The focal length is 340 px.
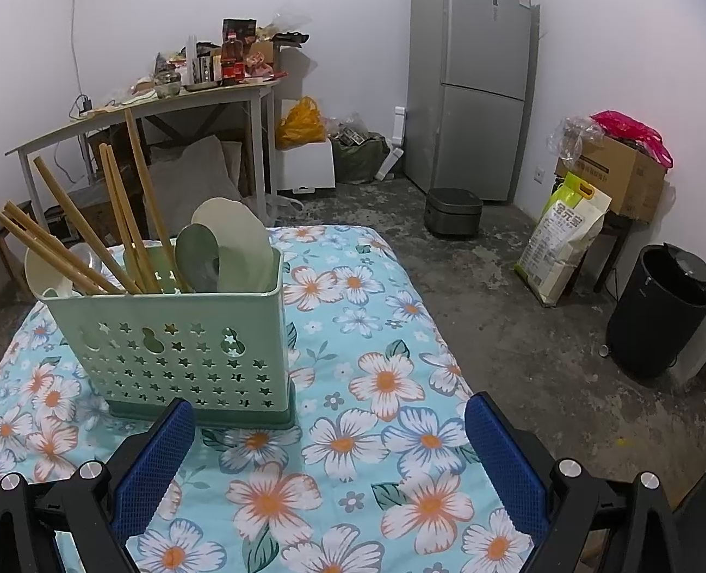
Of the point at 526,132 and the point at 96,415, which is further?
the point at 526,132

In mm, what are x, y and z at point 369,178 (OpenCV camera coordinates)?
(119, -738, 2199)

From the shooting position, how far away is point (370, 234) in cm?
52.1

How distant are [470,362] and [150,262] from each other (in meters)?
0.96

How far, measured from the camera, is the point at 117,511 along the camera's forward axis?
0.05m

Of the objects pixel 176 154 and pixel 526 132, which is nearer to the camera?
pixel 176 154

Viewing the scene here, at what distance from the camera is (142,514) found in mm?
58

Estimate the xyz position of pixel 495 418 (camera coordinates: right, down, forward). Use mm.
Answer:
(44, 39, 90)

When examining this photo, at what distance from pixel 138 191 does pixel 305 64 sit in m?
1.41

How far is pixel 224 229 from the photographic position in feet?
0.69

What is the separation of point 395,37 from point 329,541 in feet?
8.43

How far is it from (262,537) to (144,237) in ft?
5.52

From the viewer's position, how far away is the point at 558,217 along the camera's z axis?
1160 mm

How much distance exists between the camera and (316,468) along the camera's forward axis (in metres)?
0.23

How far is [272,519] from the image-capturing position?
0.19 metres

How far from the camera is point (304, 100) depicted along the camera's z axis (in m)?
1.91

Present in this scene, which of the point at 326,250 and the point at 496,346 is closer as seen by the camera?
the point at 326,250

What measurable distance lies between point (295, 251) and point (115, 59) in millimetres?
2561

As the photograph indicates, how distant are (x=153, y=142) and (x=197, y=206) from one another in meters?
0.84

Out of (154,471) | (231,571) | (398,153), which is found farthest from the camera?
(398,153)

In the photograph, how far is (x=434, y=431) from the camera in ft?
0.84

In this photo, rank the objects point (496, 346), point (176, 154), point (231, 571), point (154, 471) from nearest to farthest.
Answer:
point (154, 471), point (231, 571), point (496, 346), point (176, 154)

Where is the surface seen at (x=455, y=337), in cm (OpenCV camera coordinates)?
(34.2, 16.6, 107.0)
